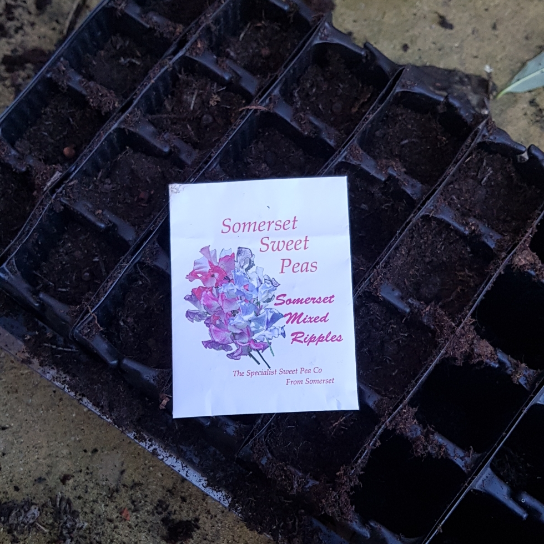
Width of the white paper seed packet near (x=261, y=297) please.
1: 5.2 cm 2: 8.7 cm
2: 8.7 cm
